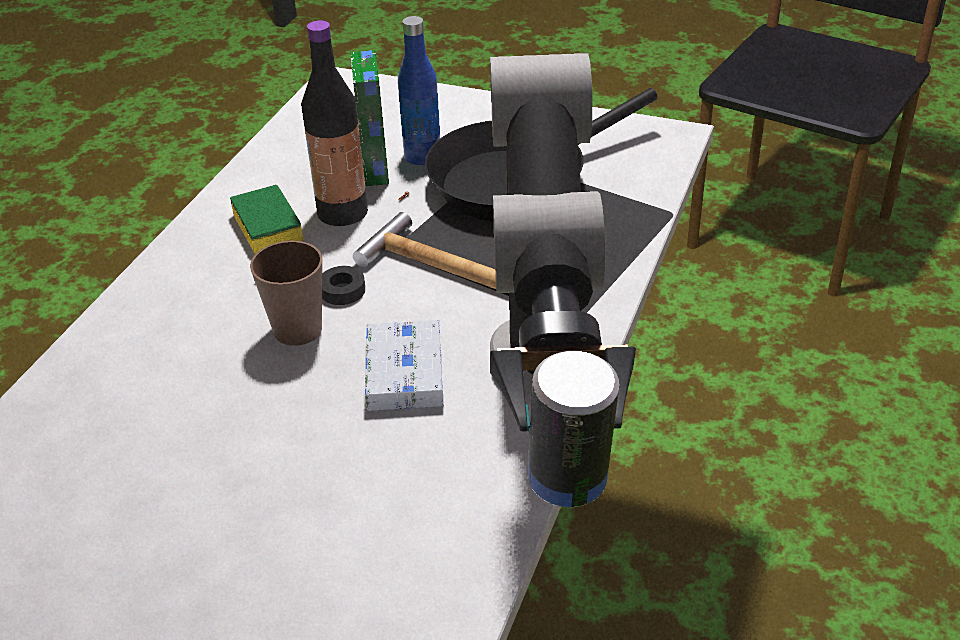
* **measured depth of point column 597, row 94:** 3.7 metres
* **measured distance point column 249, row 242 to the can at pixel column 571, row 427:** 0.9 metres
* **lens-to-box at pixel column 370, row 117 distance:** 1.7 metres
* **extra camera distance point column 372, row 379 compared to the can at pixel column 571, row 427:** 0.6 metres
